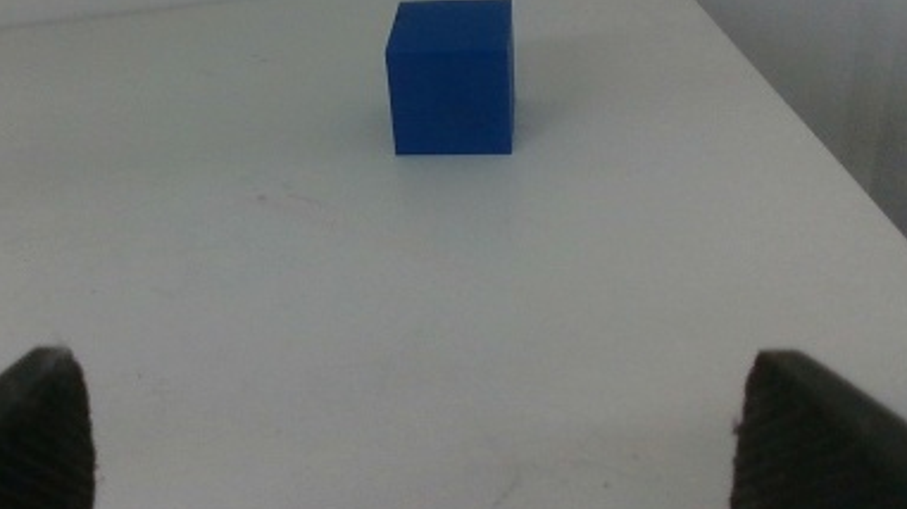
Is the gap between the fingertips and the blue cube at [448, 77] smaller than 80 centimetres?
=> Yes.
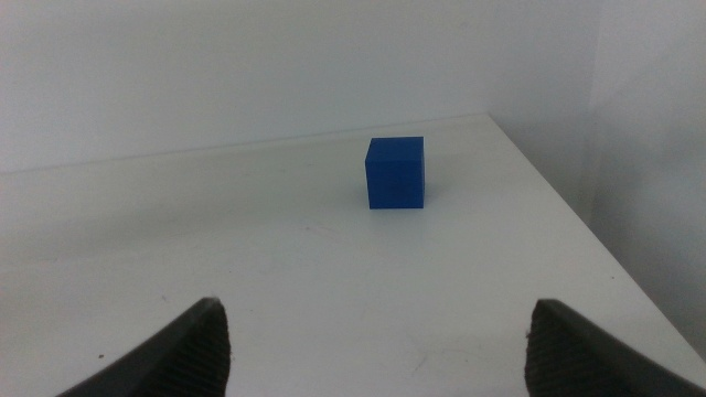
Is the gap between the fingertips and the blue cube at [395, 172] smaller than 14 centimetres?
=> No.
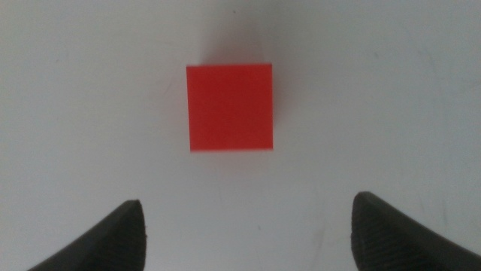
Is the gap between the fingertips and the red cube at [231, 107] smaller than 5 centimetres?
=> No.
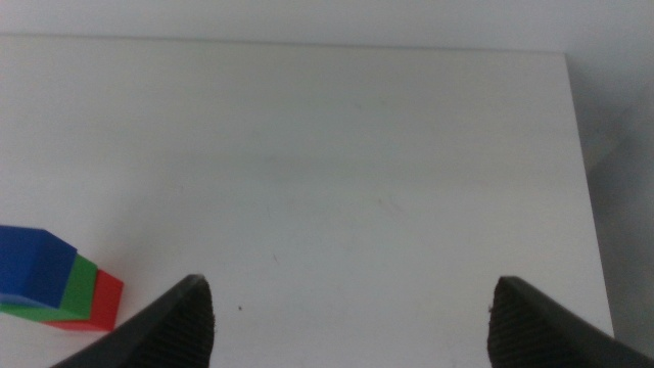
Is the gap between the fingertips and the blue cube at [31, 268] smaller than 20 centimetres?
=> No.
